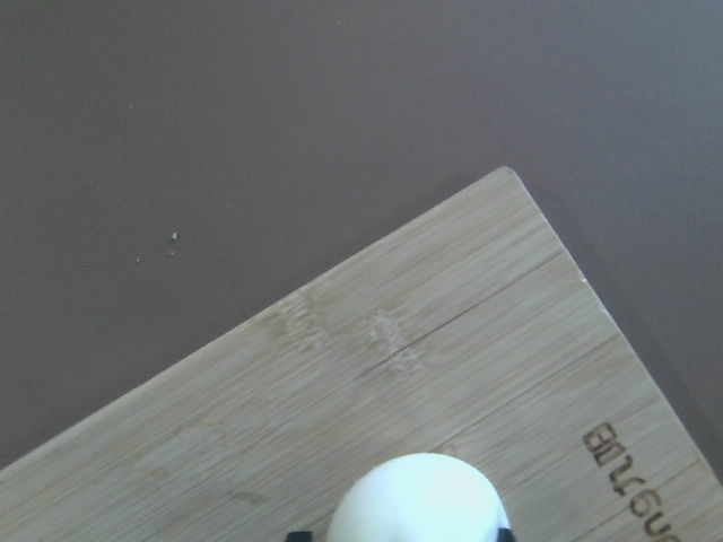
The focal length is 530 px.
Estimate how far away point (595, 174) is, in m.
0.188
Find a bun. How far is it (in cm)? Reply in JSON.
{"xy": [418, 497], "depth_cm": 14.4}
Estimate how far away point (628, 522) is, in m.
0.158
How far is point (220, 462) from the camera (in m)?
0.164
